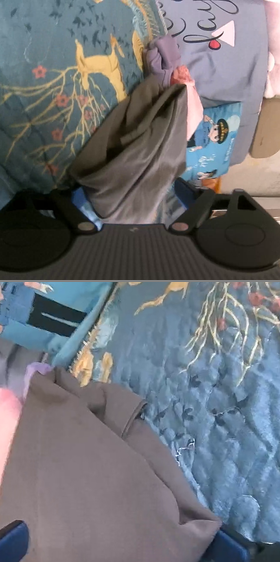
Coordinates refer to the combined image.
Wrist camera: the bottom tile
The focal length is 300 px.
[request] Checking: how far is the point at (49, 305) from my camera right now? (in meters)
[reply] The camera is 0.41 m from the point at (49, 305).
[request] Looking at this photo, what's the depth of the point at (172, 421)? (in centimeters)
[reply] Estimated at 20 cm.
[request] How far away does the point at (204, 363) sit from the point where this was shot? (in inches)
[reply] The camera is 7 in from the point at (204, 363).
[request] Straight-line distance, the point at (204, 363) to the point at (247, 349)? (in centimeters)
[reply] Straight line: 4 cm.
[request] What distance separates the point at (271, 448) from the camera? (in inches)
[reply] Around 5 in.
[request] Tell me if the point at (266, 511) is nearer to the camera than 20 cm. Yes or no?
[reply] Yes
